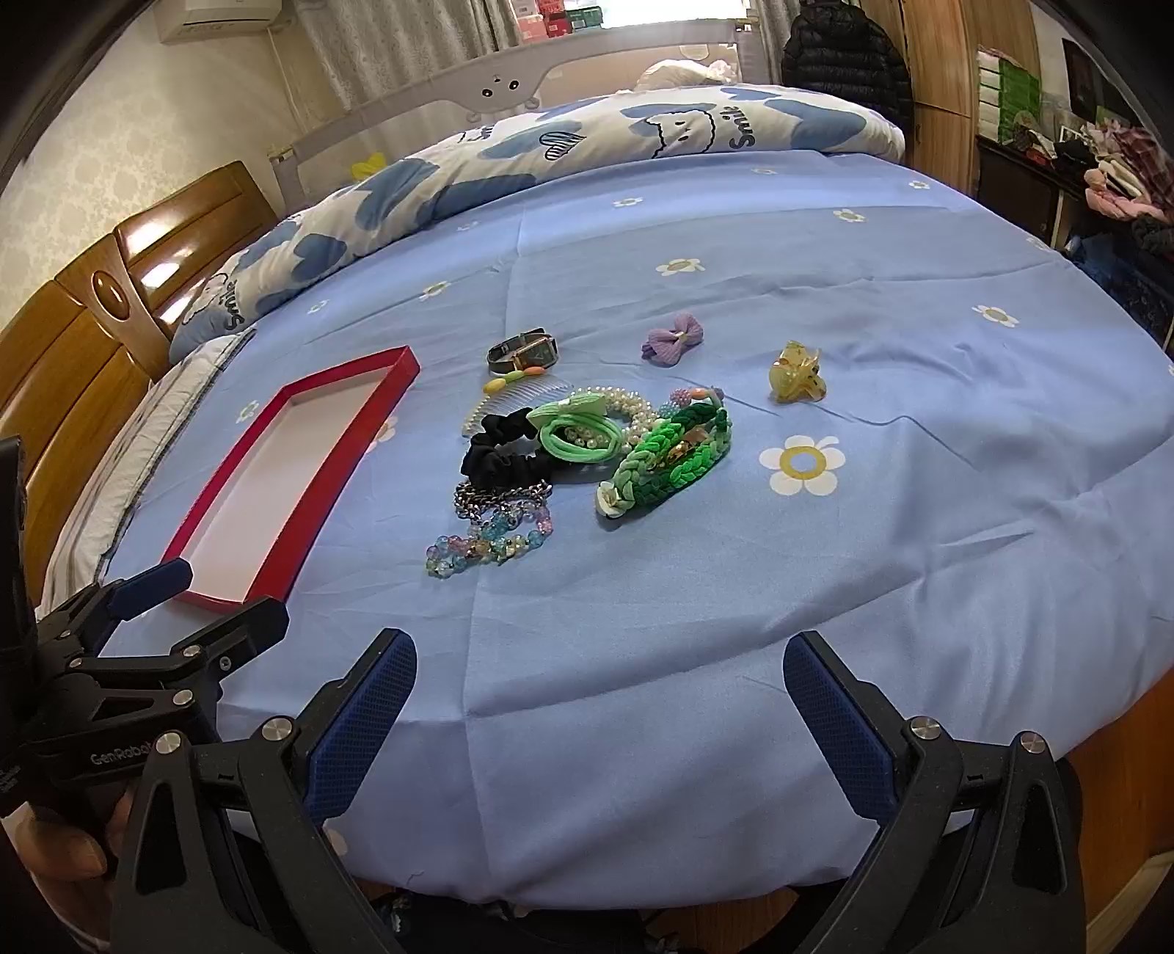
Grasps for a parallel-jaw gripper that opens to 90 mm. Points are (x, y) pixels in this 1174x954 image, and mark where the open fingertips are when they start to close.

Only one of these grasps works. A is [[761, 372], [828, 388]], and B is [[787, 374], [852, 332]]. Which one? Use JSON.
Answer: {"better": "A", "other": "finger_hits_object"}

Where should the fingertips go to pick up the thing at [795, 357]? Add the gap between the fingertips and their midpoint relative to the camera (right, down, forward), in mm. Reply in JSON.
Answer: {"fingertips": [[765, 365], [833, 386]], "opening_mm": 48, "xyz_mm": [130, -83, 263]}

